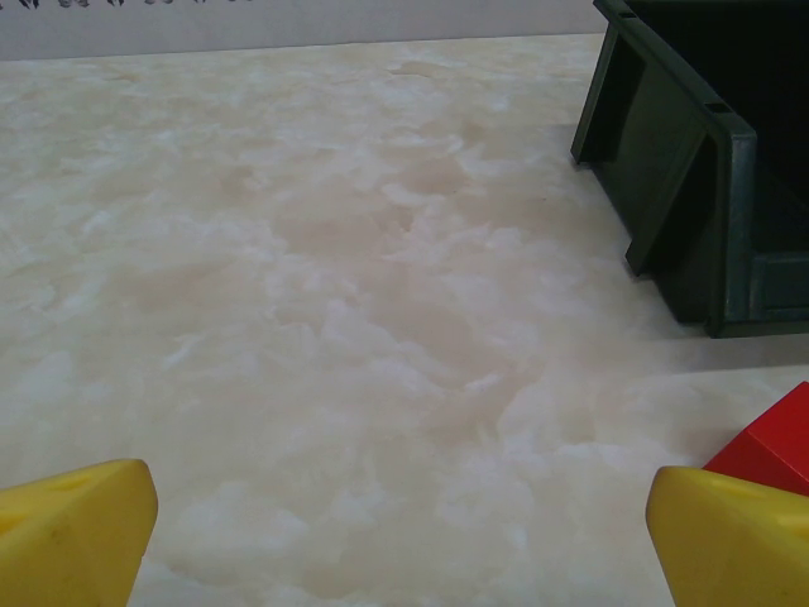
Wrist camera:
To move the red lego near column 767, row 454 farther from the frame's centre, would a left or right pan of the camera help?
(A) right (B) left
B
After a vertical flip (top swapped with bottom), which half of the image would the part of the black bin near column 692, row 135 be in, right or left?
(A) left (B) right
B
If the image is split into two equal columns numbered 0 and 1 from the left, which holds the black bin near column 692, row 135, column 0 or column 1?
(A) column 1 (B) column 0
A
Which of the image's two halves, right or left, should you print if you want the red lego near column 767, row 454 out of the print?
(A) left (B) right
A
